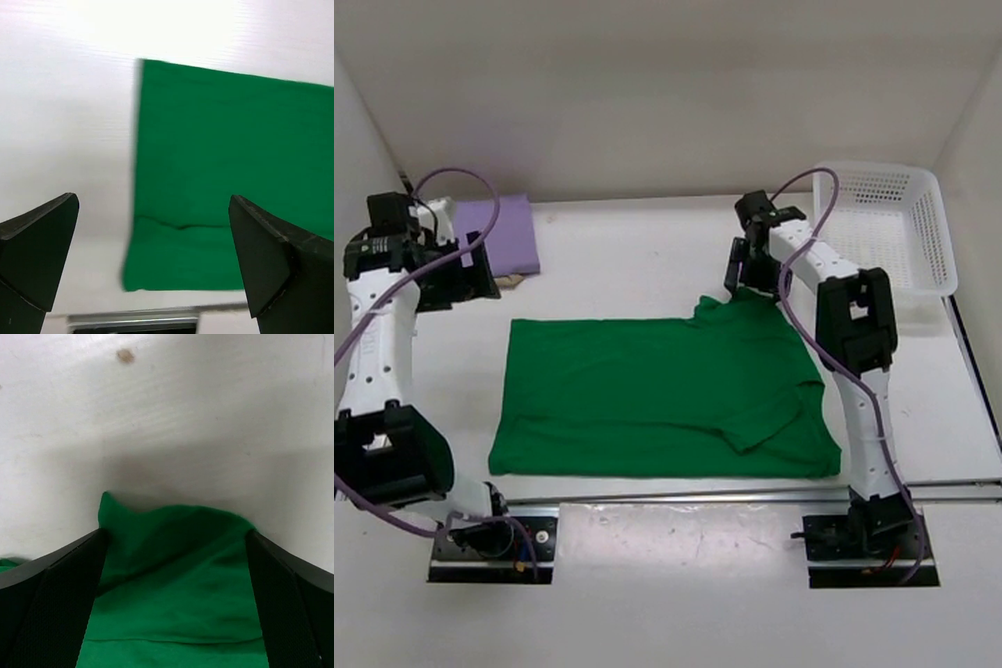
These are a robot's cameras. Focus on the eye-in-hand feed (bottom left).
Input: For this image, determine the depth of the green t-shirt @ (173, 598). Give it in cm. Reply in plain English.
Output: Along the camera's viewing axis, the green t-shirt @ (173, 598) is 16.8 centimetres out.
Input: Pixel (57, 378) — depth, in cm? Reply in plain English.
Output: From the lens, pixel (57, 378) is about 11.1 centimetres away.
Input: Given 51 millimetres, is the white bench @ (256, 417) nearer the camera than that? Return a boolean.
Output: False
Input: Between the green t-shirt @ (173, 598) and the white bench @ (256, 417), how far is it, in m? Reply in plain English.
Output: The straight-line distance between the white bench @ (256, 417) and the green t-shirt @ (173, 598) is 0.115 metres.
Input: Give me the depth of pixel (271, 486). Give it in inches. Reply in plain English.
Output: Looking through the camera, pixel (271, 486) is about 5.1 inches away.
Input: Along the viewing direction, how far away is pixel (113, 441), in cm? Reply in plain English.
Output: Pixel (113, 441) lies at roughly 12.3 centimetres from the camera.
